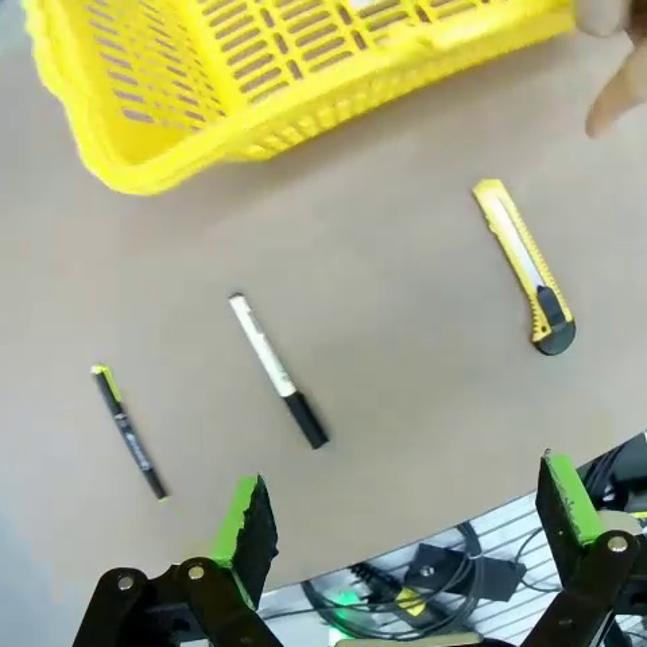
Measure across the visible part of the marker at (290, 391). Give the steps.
Physical size ≈ 13.6 cm
Edge pixels: (232, 296), (323, 446)
Apparent size = √((323 - 232)² + (446 - 296)²) = 175 px
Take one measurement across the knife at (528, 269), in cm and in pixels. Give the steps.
Physical size ≈ 14.2 cm
Edge pixels: (493, 180), (561, 352)
Apparent size = √((561 - 493)² + (352 - 180)²) = 185 px
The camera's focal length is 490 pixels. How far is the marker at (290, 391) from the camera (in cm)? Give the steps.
Depth = focal length · physical size / apparent size = 490 · 13.6 / 175 = 38.1 cm
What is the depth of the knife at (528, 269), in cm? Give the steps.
Depth = focal length · physical size / apparent size = 490 · 14.2 / 185 = 37.6 cm
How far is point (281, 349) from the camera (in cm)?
37.3
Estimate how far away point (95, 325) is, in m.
0.37
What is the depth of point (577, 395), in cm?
38.1
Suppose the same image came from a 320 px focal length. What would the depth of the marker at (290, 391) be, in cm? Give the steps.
Depth = focal length · physical size / apparent size = 320 · 13.6 / 175 = 24.9 cm
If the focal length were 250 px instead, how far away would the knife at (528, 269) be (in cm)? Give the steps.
Depth = focal length · physical size / apparent size = 250 · 14.2 / 185 = 19.2 cm
